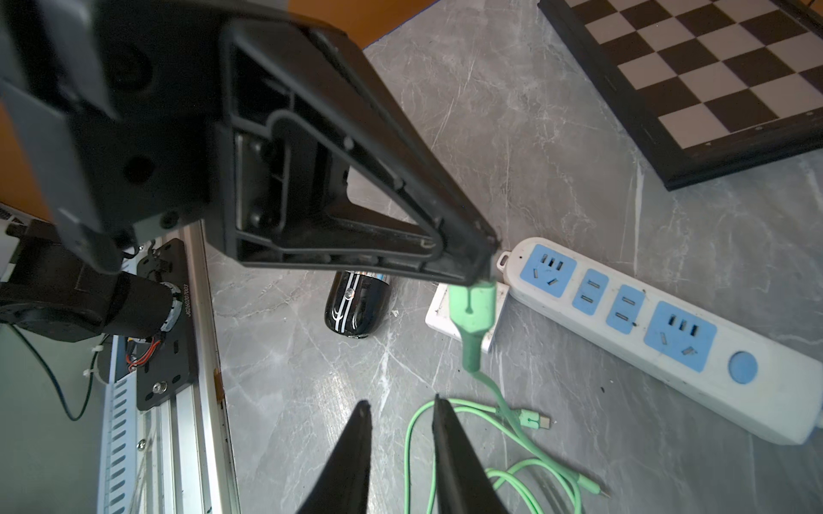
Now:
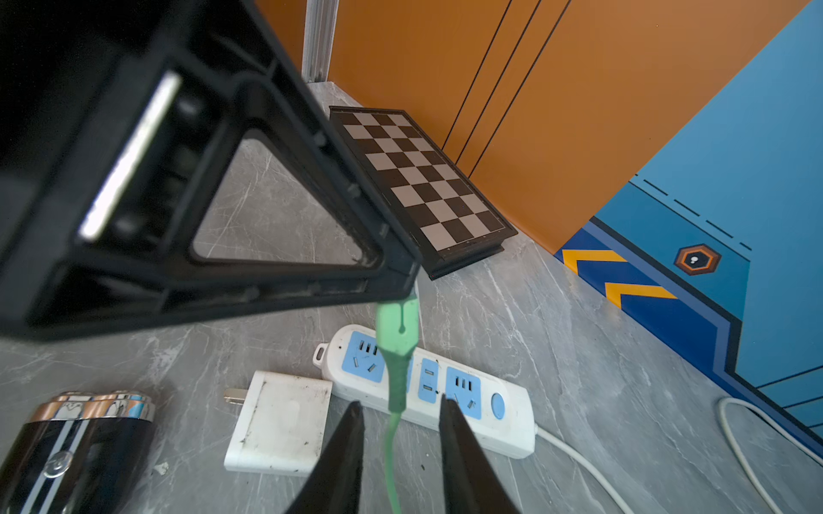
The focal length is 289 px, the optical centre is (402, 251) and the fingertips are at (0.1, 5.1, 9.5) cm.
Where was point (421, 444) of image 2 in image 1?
[606, 369]
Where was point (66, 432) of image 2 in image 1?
[351, 279]
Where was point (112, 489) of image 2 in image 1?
[372, 315]
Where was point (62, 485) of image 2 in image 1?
[351, 304]
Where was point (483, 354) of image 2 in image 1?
[744, 299]
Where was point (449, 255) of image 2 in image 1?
[705, 154]
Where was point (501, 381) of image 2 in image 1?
[765, 341]
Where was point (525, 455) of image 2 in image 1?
[783, 442]
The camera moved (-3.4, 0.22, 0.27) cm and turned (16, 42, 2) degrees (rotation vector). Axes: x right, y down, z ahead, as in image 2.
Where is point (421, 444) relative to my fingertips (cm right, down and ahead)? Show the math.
Same point in image 1: (606, 369)
Lens distortion: small
Corrected for the turn = (606, 369) rotated by (-16, -42, -2) degrees = (381, 439)
Disparity in x = 381 − 421 = -40 px
Pixels from centre = 381 − 402 = -21 px
Depth = (focal length × move right − pixels from centre × move ahead) / disparity = (289 × (-3.4) − (-21) × 0.27) / (-40) = (-982.6 − (-5.67)) / (-40) = -976.93 / (-40) = 24.4 cm
Right of the camera ≈ 1.6 cm
Down from the camera ≈ 15.3 cm
Offset = (right, down, depth) − fingertips = (1.6, 15.3, 24.4) − (0.1, 5.1, 9.5) = (1.5, 10.2, 14.9) cm
Between the fingers? no
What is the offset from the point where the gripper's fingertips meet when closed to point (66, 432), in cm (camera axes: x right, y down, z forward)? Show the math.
Same point in image 1: (351, 279)
Lens distortion: small
Corrected for the turn = (351, 279) rotated by (-16, -42, -2) degrees = (8, 427)
Disparity in x = 8 − 66 = -58 px
Pixels from centre = 8 − 402 = -394 px
Depth = (focal length × move right − pixels from centre × move ahead) / disparity = (289 × (-3.4) − (-394) × 0.27) / (-58) = (-982.6 − (-106.38)) / (-58) = -876.22 / (-58) = 15.1 cm
Right of the camera ≈ -17.6 cm
Down from the camera ≈ 8.9 cm
Offset = (right, down, depth) − fingertips = (-17.6, 8.9, 15.1) − (0.1, 5.1, 9.5) = (-17.7, 3.8, 5.6) cm
Between the fingers? no
